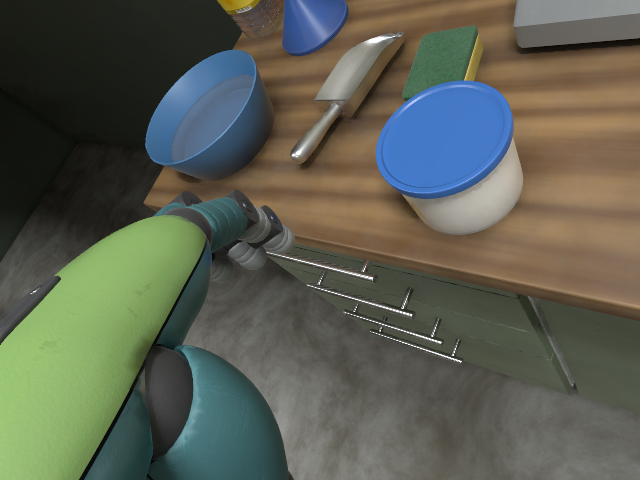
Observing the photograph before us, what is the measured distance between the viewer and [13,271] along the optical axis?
108.82 inches

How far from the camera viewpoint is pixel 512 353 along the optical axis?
0.819m

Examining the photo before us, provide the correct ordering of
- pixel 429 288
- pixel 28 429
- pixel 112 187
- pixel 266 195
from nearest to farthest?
pixel 28 429 < pixel 266 195 < pixel 429 288 < pixel 112 187

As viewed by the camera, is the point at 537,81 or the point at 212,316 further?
the point at 212,316

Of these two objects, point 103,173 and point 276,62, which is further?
point 103,173

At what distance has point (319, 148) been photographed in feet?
1.974

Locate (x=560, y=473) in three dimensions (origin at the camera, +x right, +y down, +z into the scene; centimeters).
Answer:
(51.6, 50.1, 102.6)

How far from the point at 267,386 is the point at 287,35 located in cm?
111.0

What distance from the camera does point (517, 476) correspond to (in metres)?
1.062

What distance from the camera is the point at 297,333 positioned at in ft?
5.067

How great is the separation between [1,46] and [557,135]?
2513 mm

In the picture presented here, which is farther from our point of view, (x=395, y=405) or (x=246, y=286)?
(x=246, y=286)

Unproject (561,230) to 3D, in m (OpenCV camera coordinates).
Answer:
(0.202, -0.008, 0.399)

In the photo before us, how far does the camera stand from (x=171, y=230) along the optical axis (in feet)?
0.406

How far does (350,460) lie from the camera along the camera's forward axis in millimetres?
1268

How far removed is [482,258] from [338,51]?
0.398 metres

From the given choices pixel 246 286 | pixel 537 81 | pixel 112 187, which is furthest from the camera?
pixel 112 187

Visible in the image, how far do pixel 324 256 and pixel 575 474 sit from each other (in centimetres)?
75.8

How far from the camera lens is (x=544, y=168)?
1.421 feet

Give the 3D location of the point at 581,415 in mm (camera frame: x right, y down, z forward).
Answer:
(577, 387, 1054)

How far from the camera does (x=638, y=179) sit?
387mm

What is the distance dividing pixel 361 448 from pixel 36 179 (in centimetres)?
271.5

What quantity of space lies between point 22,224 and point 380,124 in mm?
3075
